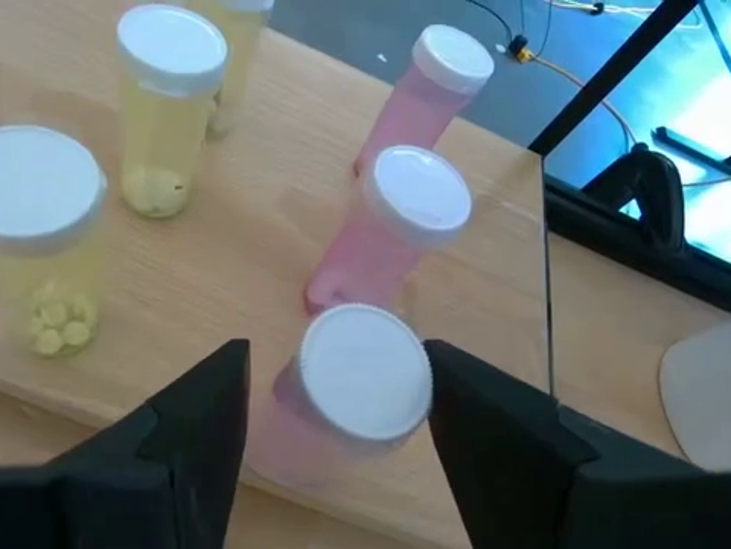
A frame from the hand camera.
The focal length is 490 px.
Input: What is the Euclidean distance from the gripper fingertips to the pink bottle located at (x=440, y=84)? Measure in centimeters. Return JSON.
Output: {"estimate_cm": 10.6}
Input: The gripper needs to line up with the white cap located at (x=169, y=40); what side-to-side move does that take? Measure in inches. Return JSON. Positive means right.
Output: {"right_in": -1.6}
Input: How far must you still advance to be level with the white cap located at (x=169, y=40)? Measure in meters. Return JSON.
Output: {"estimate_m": 0.030}
